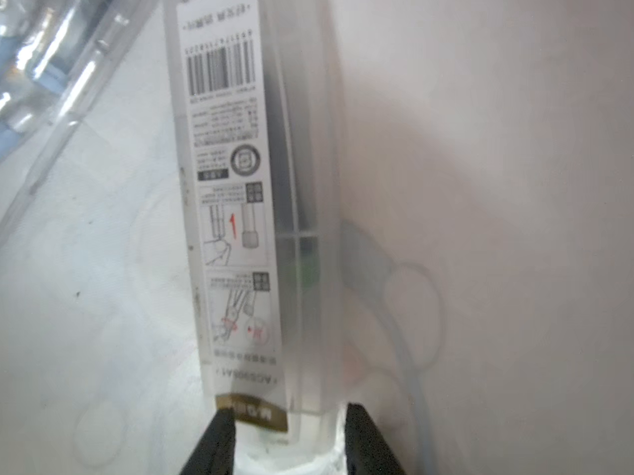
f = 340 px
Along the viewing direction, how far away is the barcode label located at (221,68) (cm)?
About 9.0 centimetres.
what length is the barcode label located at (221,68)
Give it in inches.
About 0.7 inches.
